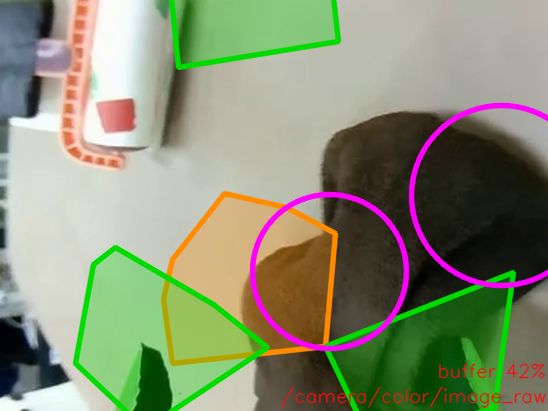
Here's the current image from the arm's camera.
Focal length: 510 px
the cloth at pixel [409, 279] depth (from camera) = 5.8 inches
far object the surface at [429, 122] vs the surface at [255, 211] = the surface at [255, 211]
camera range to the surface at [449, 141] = 6.3 inches
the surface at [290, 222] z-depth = 10.2 inches
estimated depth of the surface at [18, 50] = 12.0 inches
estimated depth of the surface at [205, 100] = 12.2 inches
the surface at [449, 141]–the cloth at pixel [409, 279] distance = 1.9 inches
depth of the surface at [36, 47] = 12.0 inches
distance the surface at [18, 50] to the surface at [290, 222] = 8.5 inches
